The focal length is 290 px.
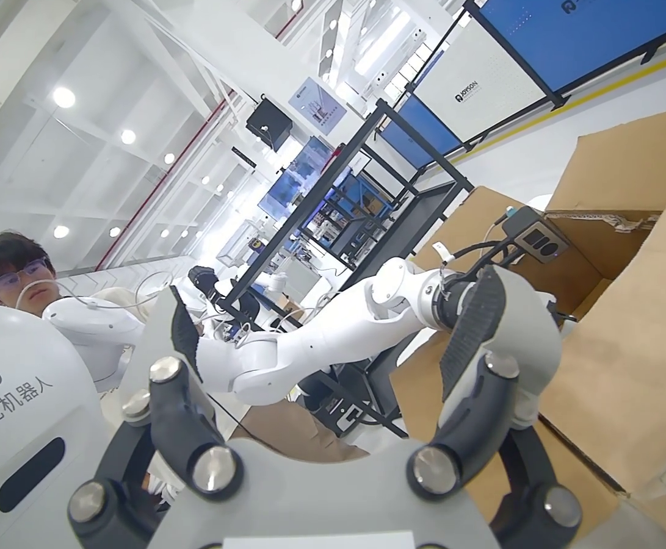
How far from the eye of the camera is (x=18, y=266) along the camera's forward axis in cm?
74.4

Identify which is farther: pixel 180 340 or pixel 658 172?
pixel 658 172

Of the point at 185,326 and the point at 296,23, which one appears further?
the point at 296,23

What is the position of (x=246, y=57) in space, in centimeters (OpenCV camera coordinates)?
(-106.3, -262.4, 336.9)

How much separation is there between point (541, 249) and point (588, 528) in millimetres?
240

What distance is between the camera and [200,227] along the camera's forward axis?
5.61 m

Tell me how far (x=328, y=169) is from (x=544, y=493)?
33.87 inches

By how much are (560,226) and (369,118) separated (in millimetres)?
604

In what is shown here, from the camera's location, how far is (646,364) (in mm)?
208

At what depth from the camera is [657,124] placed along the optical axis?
0.933ft

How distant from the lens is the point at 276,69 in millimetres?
3405

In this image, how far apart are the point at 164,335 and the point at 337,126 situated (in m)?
3.94

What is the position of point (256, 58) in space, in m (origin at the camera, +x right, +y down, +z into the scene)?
(-0.951, -2.609, 3.373)

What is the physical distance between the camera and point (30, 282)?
75.8 centimetres

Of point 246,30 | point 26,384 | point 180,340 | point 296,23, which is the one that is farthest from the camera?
point 296,23

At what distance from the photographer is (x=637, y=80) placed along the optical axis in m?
1.63

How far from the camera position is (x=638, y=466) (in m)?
0.17

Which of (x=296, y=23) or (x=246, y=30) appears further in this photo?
(x=296, y=23)

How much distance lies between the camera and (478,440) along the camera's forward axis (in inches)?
2.48

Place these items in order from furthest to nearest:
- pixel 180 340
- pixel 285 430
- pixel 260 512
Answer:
pixel 285 430, pixel 180 340, pixel 260 512

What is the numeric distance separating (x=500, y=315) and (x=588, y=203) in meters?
0.40

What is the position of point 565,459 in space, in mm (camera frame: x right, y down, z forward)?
(173, 139, 214)

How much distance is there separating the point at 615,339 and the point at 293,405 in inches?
33.57
